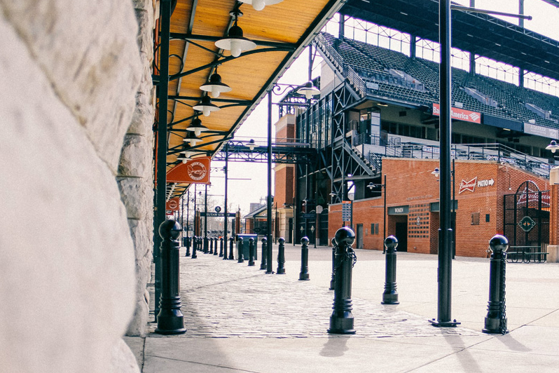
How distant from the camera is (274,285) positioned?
466 inches

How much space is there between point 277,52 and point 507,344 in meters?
6.18

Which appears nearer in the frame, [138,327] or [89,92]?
[89,92]

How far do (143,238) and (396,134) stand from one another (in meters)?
42.5

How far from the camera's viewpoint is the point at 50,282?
0.65m

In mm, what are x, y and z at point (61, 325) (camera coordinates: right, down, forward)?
(-266, 169, 669)

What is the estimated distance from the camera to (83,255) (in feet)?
2.49

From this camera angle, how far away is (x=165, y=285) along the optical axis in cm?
599

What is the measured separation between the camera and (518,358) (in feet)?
16.5

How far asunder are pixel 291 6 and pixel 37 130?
24.0ft

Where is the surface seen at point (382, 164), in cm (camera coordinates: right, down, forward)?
(771, -165, 4067)

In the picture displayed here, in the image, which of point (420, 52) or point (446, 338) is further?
point (420, 52)

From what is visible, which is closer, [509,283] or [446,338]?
[446,338]

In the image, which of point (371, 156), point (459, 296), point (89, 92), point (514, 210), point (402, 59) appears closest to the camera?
point (89, 92)

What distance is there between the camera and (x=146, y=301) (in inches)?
234

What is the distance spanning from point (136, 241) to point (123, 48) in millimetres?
4354

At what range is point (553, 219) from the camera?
25923mm

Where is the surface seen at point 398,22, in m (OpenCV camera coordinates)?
(11.79, -16.15, 53.75)

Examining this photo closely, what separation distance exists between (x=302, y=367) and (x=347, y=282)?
193 centimetres

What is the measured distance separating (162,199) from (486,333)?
4.44 metres

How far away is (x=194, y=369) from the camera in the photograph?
429 cm

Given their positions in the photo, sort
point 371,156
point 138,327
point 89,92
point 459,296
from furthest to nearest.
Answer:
point 371,156
point 459,296
point 138,327
point 89,92

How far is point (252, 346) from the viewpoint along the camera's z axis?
5.32 metres
